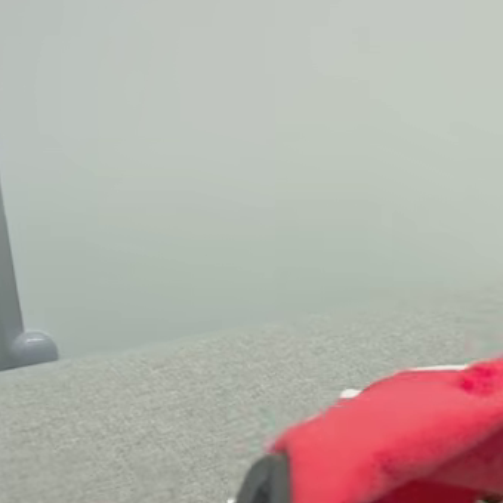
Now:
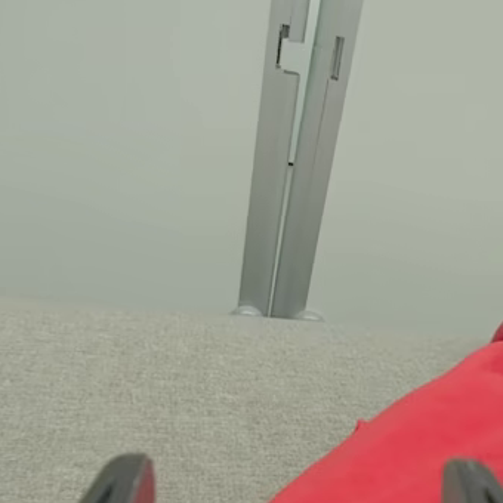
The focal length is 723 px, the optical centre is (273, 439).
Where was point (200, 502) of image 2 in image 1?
out of view
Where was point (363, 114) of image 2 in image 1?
[14, 88]
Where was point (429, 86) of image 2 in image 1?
[83, 40]
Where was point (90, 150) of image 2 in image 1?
out of view
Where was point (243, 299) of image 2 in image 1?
out of view
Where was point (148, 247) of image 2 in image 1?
out of view
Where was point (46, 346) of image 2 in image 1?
out of view
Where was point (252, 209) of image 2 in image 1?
out of view
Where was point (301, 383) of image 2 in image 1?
out of view
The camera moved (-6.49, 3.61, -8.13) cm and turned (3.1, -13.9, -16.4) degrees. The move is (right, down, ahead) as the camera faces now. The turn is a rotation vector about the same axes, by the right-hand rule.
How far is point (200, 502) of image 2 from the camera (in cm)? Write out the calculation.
Same point in image 1: out of view, so can't triangulate
Depth: about 27.2 cm
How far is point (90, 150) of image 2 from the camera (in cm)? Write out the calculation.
Same point in image 1: out of view, so can't triangulate
Depth: about 65.5 cm
